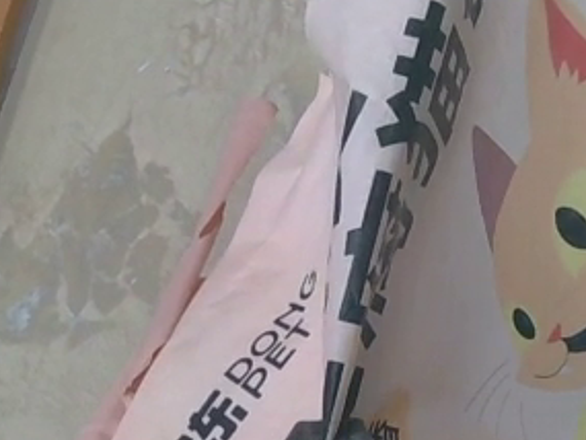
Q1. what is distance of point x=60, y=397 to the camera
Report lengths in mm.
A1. Roughly 344mm.

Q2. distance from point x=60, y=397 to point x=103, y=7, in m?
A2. Roughly 0.181m.

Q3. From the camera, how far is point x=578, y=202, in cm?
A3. Roughly 18.9cm.

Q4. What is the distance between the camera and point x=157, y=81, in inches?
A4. Roughly 14.6in.

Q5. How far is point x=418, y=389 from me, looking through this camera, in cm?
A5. Roughly 16.3cm.

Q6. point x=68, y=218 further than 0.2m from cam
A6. Yep.

